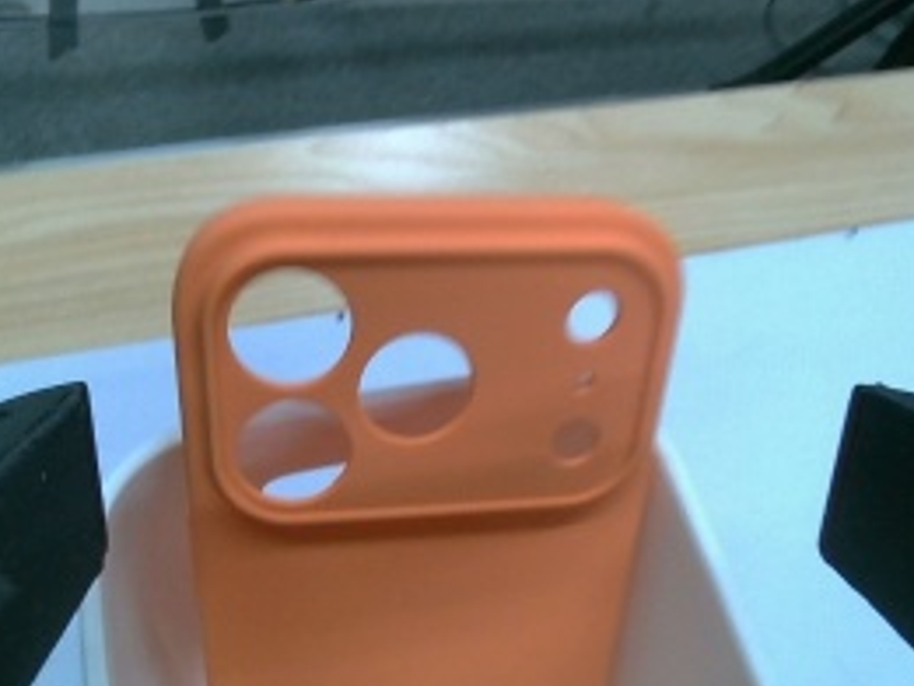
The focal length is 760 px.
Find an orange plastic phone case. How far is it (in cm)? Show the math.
Position in the image: (411, 593)
Edges: (190, 509), (642, 509)
Size in pixels = 642 - 190 = 452 px
Physical size: about 7.4 cm
Depth = focal length * physical size / size in pixels = 760 * 7.4 / 452 = 12.4 cm
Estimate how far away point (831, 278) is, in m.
0.280
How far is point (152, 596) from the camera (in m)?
0.132
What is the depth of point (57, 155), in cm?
121.9
